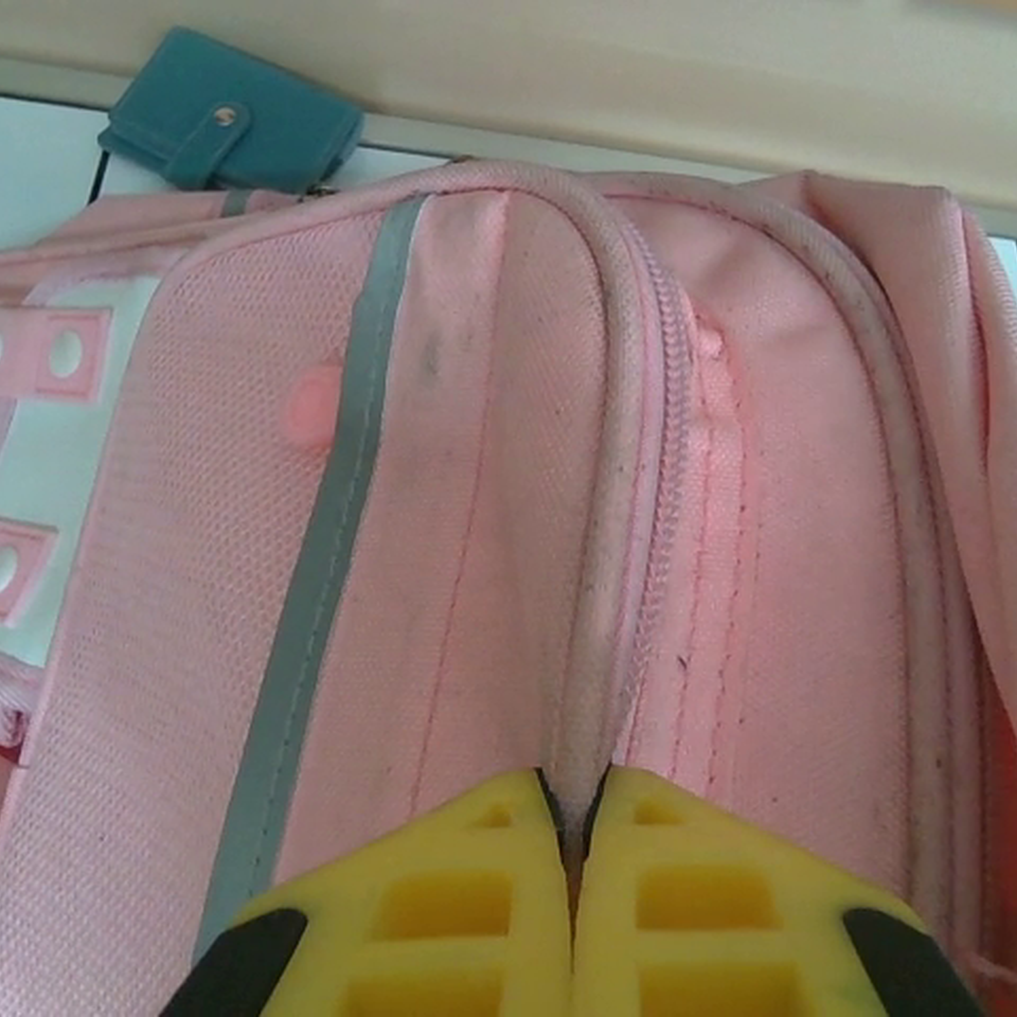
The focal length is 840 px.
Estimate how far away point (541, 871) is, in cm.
6.9
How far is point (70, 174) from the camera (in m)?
0.40
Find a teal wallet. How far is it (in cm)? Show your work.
Position in the image: (208, 115)
Edges: (133, 83), (329, 174)
Apparent size = √((329 − 133)² + (174 − 83)²) = 216 px
Actual size ≈ 10.5 cm
Depth = focal length × actual size / apparent size = 840 × 10.5 / 216 = 40.8 cm
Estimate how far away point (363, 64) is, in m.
0.43
